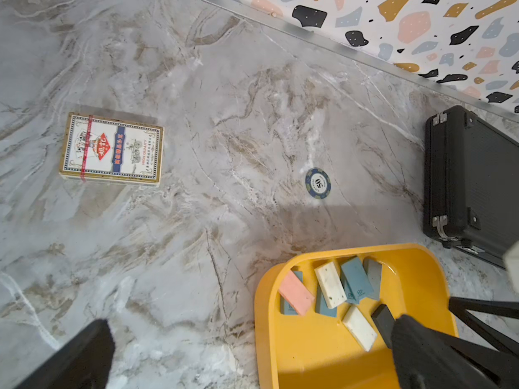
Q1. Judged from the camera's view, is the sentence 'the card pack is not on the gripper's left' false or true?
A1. false

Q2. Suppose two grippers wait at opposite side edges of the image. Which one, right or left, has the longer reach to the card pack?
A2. right

